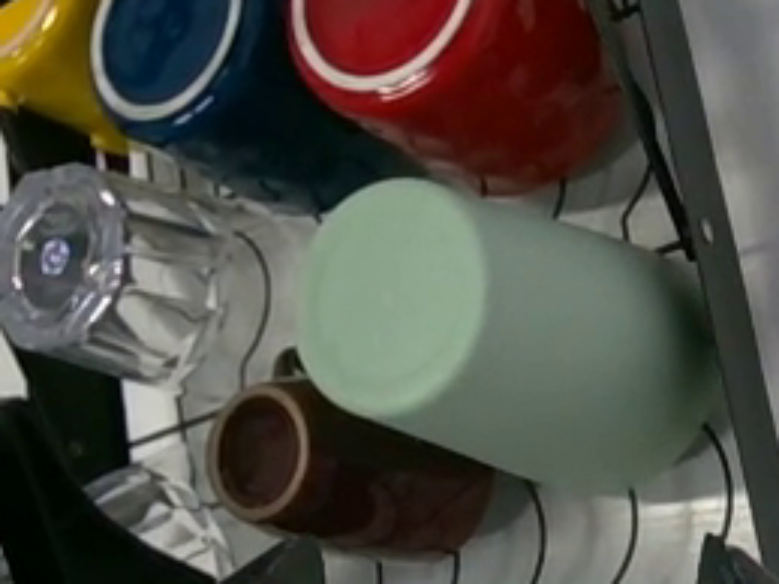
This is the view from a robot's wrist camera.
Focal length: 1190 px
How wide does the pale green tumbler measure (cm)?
Roughly 6.6 cm.
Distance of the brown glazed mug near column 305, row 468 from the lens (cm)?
Roughly 35.3 cm.
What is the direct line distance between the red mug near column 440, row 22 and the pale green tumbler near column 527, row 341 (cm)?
Roughly 11.5 cm.
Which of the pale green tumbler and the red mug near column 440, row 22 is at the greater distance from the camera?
The red mug.
